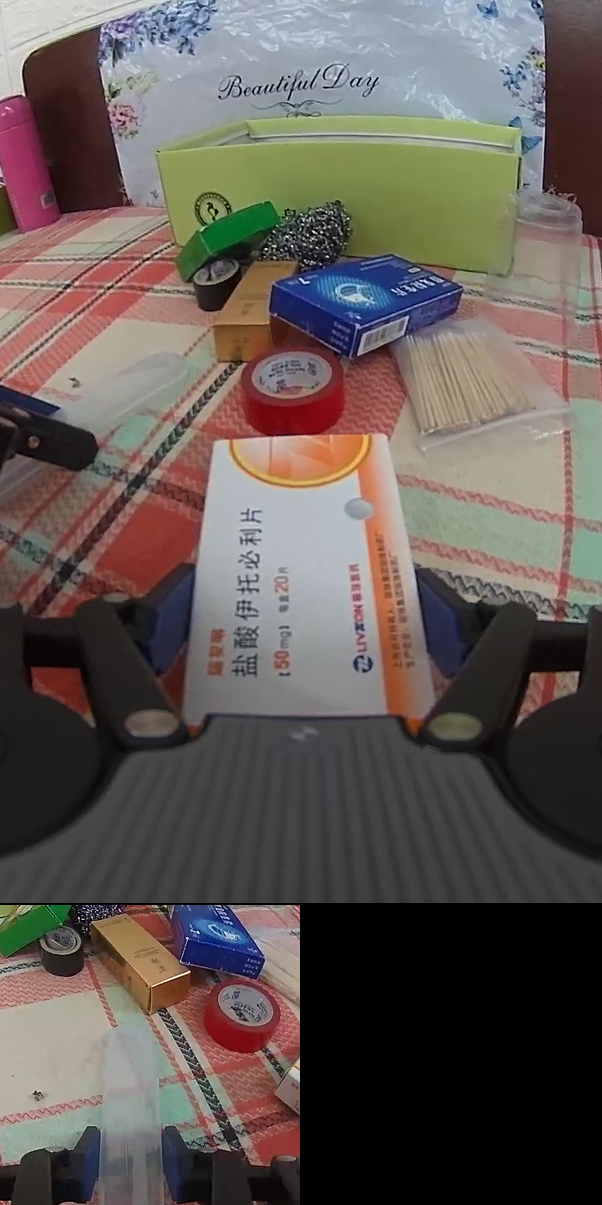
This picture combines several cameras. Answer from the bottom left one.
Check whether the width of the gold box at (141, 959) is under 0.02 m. Nope.
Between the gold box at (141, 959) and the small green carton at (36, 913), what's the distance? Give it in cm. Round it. Roughly 8 cm.
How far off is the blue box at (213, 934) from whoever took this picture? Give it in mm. Roughly 223 mm.
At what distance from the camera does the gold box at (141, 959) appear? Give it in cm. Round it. Roughly 22 cm.
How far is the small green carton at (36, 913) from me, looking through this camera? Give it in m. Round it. Roughly 0.22 m.
